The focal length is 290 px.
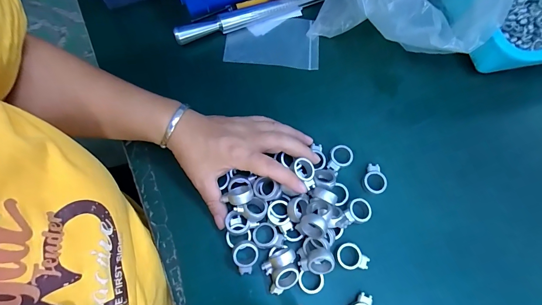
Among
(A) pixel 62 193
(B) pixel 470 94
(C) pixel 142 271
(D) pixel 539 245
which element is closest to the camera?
(A) pixel 62 193

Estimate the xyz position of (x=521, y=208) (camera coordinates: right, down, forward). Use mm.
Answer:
(294, 66, 346)

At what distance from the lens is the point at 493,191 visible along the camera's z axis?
1.146 feet

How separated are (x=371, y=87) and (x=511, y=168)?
195 millimetres

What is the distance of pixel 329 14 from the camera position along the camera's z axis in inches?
15.66

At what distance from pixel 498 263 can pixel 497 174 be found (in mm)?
103

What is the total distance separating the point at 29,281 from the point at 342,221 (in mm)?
244

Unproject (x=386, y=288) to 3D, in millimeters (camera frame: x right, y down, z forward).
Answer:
(117, 139, 301)

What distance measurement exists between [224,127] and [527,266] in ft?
1.19

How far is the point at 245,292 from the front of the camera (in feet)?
0.98

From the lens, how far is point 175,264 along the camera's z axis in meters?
0.30

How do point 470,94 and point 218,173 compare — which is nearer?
point 218,173

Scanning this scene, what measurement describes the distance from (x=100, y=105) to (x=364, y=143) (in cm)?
29.1

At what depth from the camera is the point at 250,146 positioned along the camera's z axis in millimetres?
305

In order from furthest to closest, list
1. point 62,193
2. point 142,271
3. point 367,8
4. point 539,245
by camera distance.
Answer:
point 539,245 > point 367,8 > point 142,271 > point 62,193

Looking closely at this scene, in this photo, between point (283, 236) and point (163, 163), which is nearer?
point (283, 236)

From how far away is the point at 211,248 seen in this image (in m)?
0.31

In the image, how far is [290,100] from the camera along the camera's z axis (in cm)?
39.1

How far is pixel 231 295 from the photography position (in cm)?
29.9

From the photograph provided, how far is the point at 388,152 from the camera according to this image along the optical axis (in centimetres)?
35.5

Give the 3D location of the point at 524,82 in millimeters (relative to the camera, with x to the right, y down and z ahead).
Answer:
(334, -92, 389)

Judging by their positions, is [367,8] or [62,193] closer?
[62,193]

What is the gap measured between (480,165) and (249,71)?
0.31 metres
